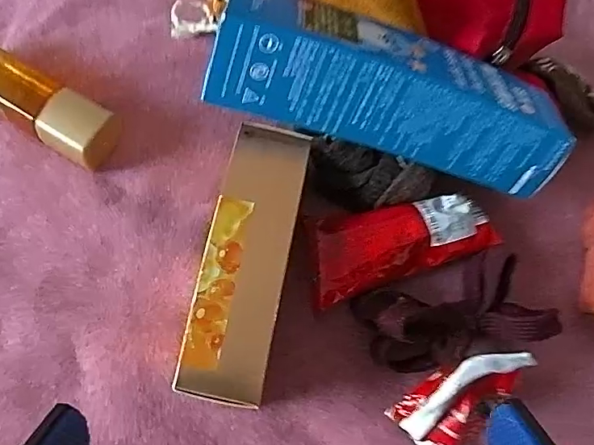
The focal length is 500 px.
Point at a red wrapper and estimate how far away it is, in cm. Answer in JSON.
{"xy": [373, 249], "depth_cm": 22.7}
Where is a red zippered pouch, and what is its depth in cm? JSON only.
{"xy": [485, 5], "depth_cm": 22.0}
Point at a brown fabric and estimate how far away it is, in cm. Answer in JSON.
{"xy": [417, 336], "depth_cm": 22.3}
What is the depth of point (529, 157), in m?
0.216
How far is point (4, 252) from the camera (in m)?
0.224
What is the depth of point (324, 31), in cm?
18.5
